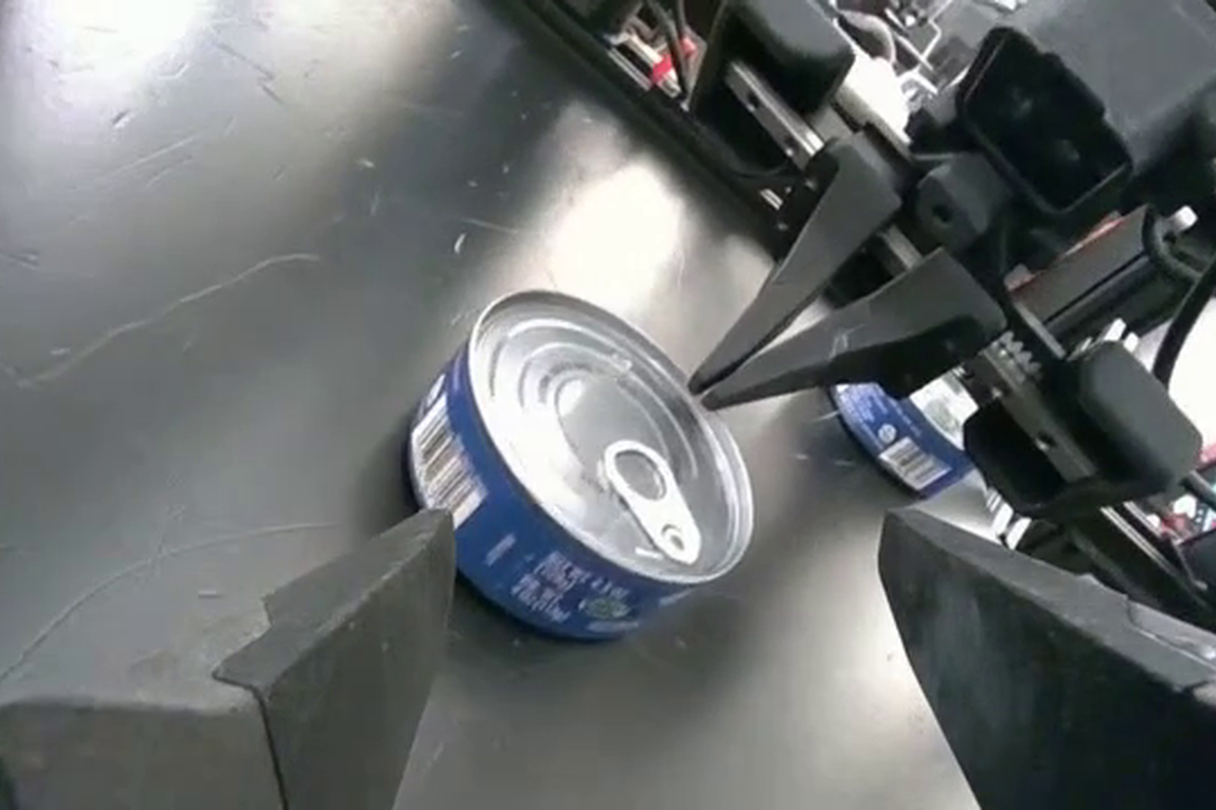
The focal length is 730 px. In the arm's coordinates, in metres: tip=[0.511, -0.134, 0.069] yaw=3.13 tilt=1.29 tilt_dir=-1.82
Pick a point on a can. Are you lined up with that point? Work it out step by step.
Can: pixel (570, 453)
Where the gripper would land if it went straight down: (442, 707)
Gap right in the picture ≈ 0.003 m
Gap up in the picture ≈ 0.047 m
Picture right, in the arm's axes = (cos(yaw), sin(yaw)) = (cos(3.13), sin(3.13)) = (-1.000, 0.012)
Picture up, in the arm's axes = (-sin(yaw), cos(yaw)) = (-0.012, -1.000)
Move = gap right × picture right + gap up × picture up = 0.003 × (-1.000, 0.012) + 0.047 × (-0.012, -1.000) = (-0.004, -0.047) m
New position = tip + move = (0.511, -0.134) + (-0.004, -0.047) = (0.507, -0.181) m
Length of the move = √((-0.004)² + (-0.047)²) = 0.047 m
Lined up (within 0.02 m)? 0.047 ≥ 0.02, so no
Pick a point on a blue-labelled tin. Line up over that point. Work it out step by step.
Blue-labelled tin: pixel (906, 430)
Where the gripper would land if it went straight down: (442, 707)
Gap right in the picture ≈ 0.186 m
Gap up in the picture ≈ 0.177 m
Picture right, in the arm's axes = (cos(yaw), sin(yaw)) = (cos(3.13), sin(3.13)) = (-1.000, 0.012)
Picture up, in the arm's axes = (-sin(yaw), cos(yaw)) = (-0.012, -1.000)
Move = gap right × picture right + gap up × picture up = 0.186 × (-1.000, 0.012) + 0.177 × (-0.012, -1.000) = (-0.188, -0.175) m
New position = tip + move = (0.511, -0.134) + (-0.188, -0.175) = (0.323, -0.309) m
Length of the move = √((-0.188)² + (-0.175)²) = 0.257 m
Lined up already (within 0.02 m)? 0.257 ≥ 0.02, so no
